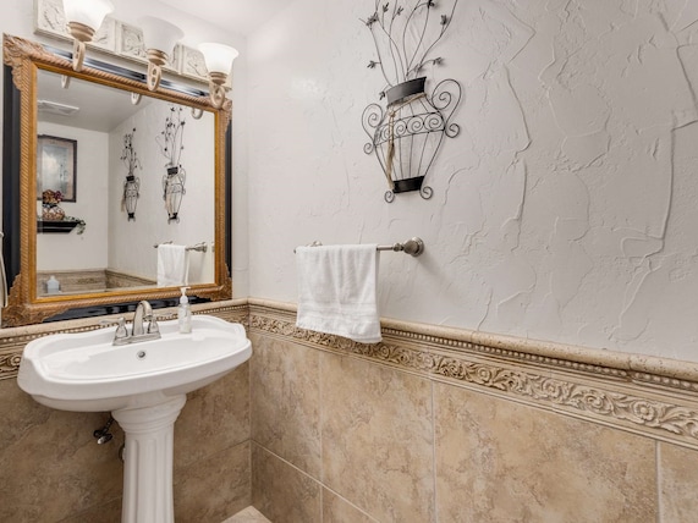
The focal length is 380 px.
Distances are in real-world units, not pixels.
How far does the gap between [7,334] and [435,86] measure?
1.52m

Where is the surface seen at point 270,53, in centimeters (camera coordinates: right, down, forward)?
(-35, -93, 169)

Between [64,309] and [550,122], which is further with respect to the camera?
[64,309]

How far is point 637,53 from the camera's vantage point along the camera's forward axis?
770 mm

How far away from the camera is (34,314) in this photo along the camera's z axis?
1.27 meters

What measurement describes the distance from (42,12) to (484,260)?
1618mm

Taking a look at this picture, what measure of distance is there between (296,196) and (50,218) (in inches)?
33.8

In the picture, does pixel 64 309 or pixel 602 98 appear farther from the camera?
pixel 64 309

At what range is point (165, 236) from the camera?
1.61 meters

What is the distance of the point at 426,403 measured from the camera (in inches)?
44.8

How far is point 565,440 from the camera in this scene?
2.87 feet

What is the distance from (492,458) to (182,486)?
130 centimetres

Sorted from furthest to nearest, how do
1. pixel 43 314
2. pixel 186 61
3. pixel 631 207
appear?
pixel 186 61 → pixel 43 314 → pixel 631 207

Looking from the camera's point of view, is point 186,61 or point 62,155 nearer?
point 62,155

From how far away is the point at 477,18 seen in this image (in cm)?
101

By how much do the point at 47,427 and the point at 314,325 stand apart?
972 millimetres

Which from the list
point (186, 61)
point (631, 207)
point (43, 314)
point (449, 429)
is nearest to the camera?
point (631, 207)

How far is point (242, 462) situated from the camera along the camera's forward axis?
177 centimetres

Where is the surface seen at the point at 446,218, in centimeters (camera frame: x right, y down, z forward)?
(28, -13, 109)

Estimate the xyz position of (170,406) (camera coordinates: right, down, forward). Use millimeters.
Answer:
(-595, 483, 1270)

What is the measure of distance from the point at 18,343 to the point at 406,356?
125 cm

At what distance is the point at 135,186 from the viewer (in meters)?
1.52

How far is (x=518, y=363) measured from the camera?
3.10ft
